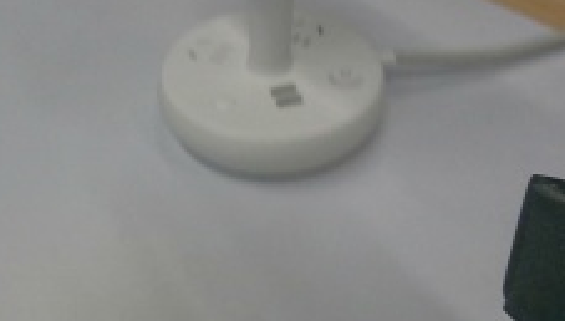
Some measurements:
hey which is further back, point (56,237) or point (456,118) Point (456,118)
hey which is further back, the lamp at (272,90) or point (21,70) Point (21,70)
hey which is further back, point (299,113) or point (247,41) Point (247,41)
